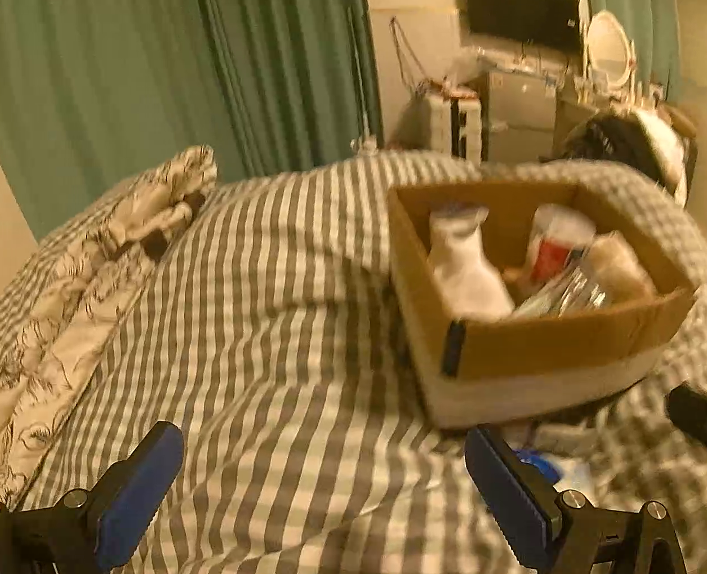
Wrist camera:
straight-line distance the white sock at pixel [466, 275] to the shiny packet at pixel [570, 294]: 9 cm
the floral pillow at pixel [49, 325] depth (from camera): 29 cm
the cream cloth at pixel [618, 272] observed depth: 21 cm
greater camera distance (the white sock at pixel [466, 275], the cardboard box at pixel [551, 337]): The white sock
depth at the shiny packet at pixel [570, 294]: 24 cm
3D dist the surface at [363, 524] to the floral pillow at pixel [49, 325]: 41 cm
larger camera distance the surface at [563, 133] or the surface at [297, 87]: The surface at [297, 87]
